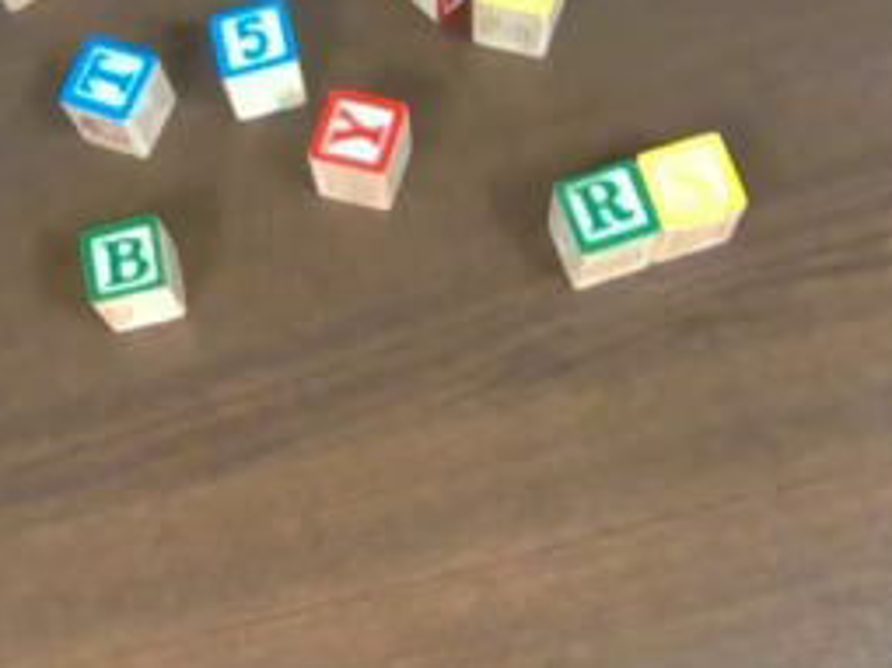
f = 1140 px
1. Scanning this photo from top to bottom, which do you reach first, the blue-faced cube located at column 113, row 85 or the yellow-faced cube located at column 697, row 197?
the blue-faced cube
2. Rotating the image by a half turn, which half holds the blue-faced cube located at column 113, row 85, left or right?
right
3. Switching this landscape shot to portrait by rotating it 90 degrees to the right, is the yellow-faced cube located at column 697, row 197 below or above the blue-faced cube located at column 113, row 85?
below
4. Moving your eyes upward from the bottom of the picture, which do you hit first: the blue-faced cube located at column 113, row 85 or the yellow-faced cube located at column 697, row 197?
the yellow-faced cube
